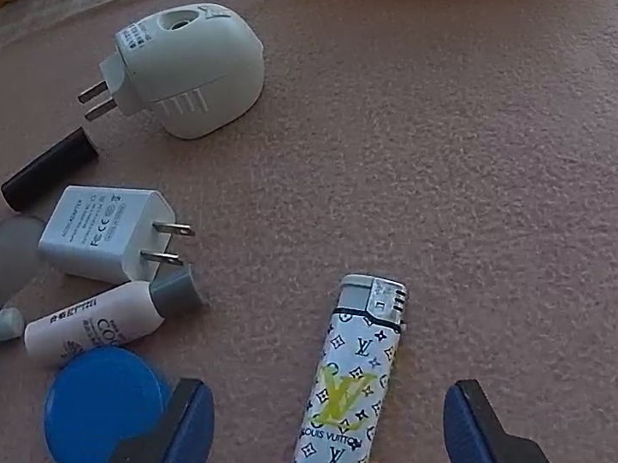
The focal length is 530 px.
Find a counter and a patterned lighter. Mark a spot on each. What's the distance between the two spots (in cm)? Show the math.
Counter: pixel (581, 174), depth ≈ 19.3 cm
Patterned lighter: pixel (346, 401), depth ≈ 15.6 cm
Difference in the image plane ≈ 12.3 cm
Depth difference = 19.3 - 15.6 = 3.7 cm
Distance = √(difference in the image plane² + depth difference²) = √(12.3² + 3.7²) = 12.8 cm
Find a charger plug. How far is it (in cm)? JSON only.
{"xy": [111, 231], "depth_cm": 18.7}
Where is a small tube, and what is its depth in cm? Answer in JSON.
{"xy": [107, 324], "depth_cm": 17.4}
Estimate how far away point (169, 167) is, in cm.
22.9
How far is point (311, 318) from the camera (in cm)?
18.2
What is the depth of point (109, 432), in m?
0.158
